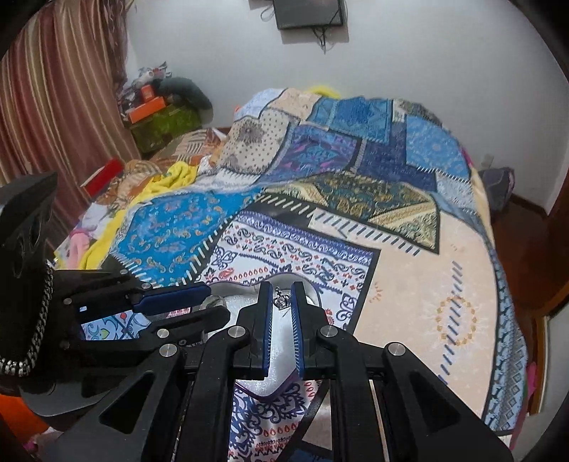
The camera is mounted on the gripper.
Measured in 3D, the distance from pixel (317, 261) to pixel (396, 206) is 5.1 inches.
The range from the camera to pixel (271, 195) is 10.9 inches.
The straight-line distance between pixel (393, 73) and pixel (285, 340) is 56.6 inches.
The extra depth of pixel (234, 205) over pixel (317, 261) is 3.5 inches.
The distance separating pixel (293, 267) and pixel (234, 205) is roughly 5.6 inches.
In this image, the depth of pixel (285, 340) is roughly 5.5 inches.
